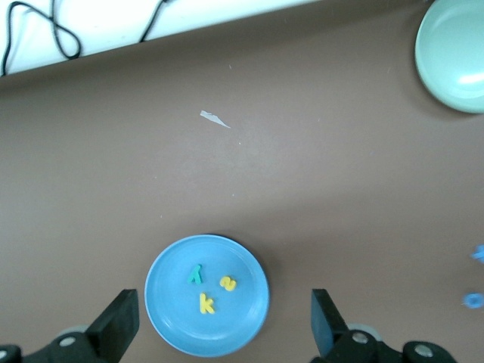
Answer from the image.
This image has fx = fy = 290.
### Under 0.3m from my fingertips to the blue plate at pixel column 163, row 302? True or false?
False.

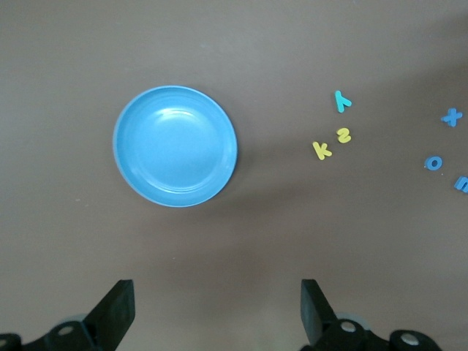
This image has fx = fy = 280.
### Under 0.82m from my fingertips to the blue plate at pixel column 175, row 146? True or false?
True.

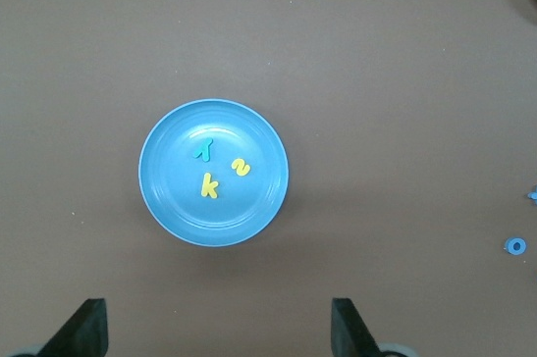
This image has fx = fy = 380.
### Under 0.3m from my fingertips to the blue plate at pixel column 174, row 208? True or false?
False.

